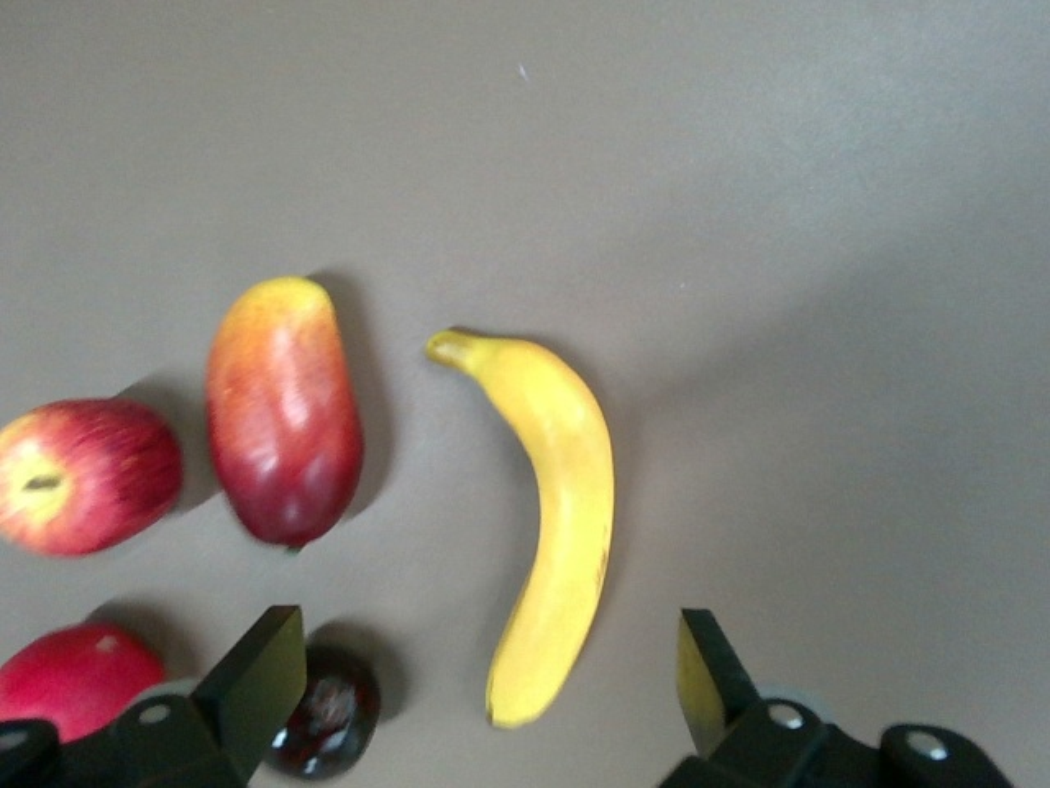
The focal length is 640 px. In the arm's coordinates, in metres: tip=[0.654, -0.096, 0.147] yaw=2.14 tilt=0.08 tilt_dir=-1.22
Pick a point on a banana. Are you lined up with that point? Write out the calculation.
Banana: pixel (558, 493)
Going straight down, the gripper lands at: (534, 504)
Error right in the picture ~ 0.014 m
Error up in the picture ~ 0.014 m
Picture right, in the arm's axes = (cos(yaw), sin(yaw)) = (cos(2.14), sin(2.14)) = (-0.539, 0.842)
Picture up, in the arm's axes = (-sin(yaw), cos(yaw)) = (-0.842, -0.539)
Move = error right * picture right + error up * picture up = 0.014 * (-0.539, 0.842) + 0.014 * (-0.842, -0.539) = (-0.019, 0.004) m
Goal = tip + move = (0.654, -0.096) + (-0.019, 0.004) = (0.635, -0.092) m
Distance to move = sqrt((-0.019)**2 + 0.004**2) = 0.019 m
Lined up (within 0.02 m)? 0.019 < 0.02, so yes
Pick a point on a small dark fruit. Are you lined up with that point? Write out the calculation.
Small dark fruit: pixel (322, 711)
Going straight down, the gripper lands at: (534, 504)
Error right in the picture ~ -0.094 m
Error up in the picture ~ -0.084 m
Picture right, in the arm's axes = (cos(yaw), sin(yaw)) = (cos(2.14), sin(2.14)) = (-0.539, 0.842)
Picture up, in the arm's axes = (-sin(yaw), cos(yaw)) = (-0.842, -0.539)
Move = error right * picture right + error up * picture up = -0.094 * (-0.539, 0.842) + (-0.084) * (-0.842, -0.539) = (0.121, -0.034) m
Goal = tip + move = (0.654, -0.096) + (0.121, -0.034) = (0.775, -0.130) m
Distance to move = sqrt(0.121**2 + (-0.034)**2) = 0.126 m
Lined up (within 0.02 m)? 0.126 >= 0.02, so no
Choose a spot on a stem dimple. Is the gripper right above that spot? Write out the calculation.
Stem dimple: pixel (43, 483)
Going straight down, the gripper lands at: (534, 504)
Error right in the picture ~ -0.202 m
Error up in the picture ~ 0.024 m
Picture right, in the arm's axes = (cos(yaw), sin(yaw)) = (cos(2.14), sin(2.14)) = (-0.539, 0.842)
Picture up, in the arm's axes = (-sin(yaw), cos(yaw)) = (-0.842, -0.539)
Move = error right * picture right + error up * picture up = -0.202 * (-0.539, 0.842) + 0.024 * (-0.842, -0.539) = (0.089, -0.183) m
Goal = tip + move = (0.654, -0.096) + (0.089, -0.183) = (0.743, -0.279) m
Distance to move = sqrt(0.089**2 + (-0.183)**2) = 0.203 m
Lined up (within 0.02 m)? 0.203 >= 0.02, so no
